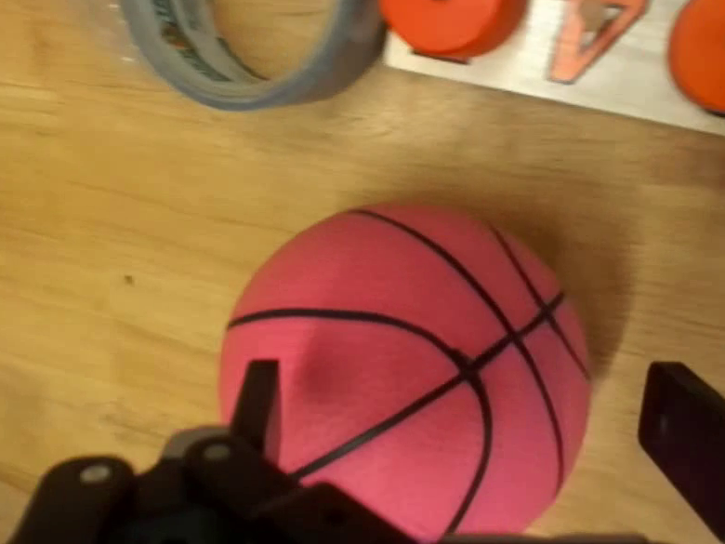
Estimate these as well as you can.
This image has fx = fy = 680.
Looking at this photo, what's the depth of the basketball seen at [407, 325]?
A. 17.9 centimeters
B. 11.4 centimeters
A
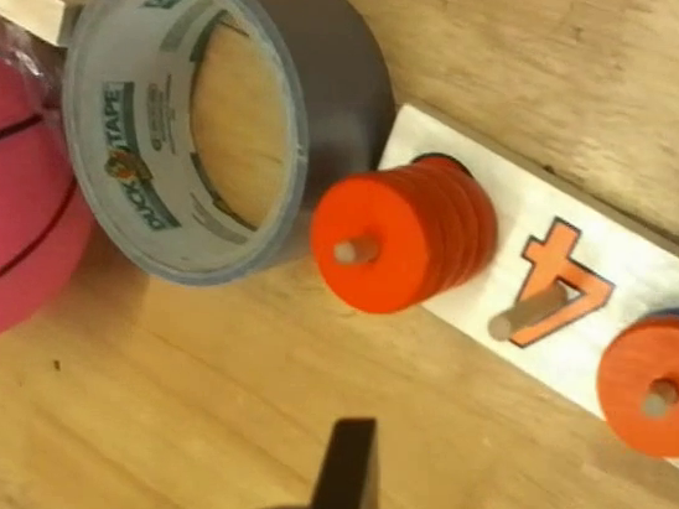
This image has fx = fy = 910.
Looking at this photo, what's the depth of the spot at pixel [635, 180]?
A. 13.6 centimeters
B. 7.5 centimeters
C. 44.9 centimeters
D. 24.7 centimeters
D
